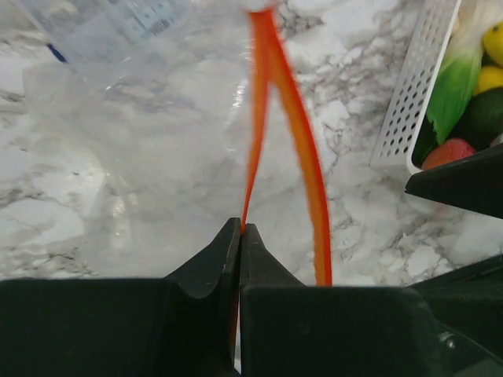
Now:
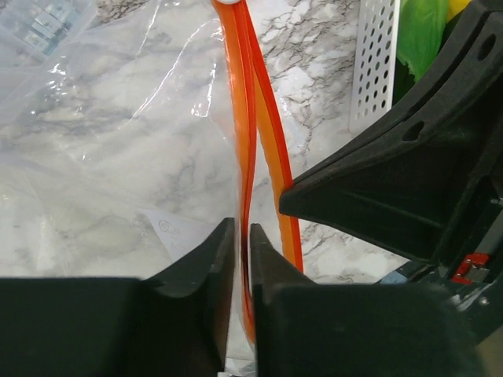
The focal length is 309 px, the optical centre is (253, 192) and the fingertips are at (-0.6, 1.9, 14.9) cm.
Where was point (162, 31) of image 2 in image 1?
[236, 42]
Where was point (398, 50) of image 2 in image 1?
[428, 109]
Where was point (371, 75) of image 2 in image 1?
[400, 123]
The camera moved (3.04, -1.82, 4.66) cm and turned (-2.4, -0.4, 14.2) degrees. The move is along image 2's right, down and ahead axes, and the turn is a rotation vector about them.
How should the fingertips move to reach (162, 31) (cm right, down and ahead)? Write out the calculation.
In image 1: (236, 42)
Lens distortion: small
Corrected for the turn = (236, 42) rotated by (2.4, 0.4, -14.2) degrees = (199, 35)
Shift in x = 199 - 162 = 37 px
Pixels from centre = 199 - 253 = -54 px
Depth = (focal length * move right - pixels from centre * move ahead) / shift = (309 * 3.04 - (-54) * 4.66) / 37 = (939.36 - (-251.64)) / 37 = 1191 / 37 = 32.2 cm
Right of the camera: about -9.6 cm
Down from the camera: about -17.0 cm
From the fingertips = (right, down, depth) - fingertips = (-9.6, -17.0, 32.2) - (-0.6, 1.9, 14.9) = (-9.0, -18.9, 17.3) cm
Between the fingers? no
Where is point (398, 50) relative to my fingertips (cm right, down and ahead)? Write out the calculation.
In image 1: (428, 109)
Lens distortion: small
Corrected for the turn = (428, 109) rotated by (2.4, 0.4, -14.2) degrees = (406, 53)
Shift in x = 406 - 398 = 8 px, too small to triangulate
Depth by eye: about 29.0 cm
Right of the camera: about 13.8 cm
Down from the camera: about -13.5 cm
From the fingertips = (right, down, depth) - fingertips = (13.8, -13.5, 29.0) - (-0.6, 1.9, 14.9) = (14.4, -15.4, 14.1) cm
Between the fingers? no
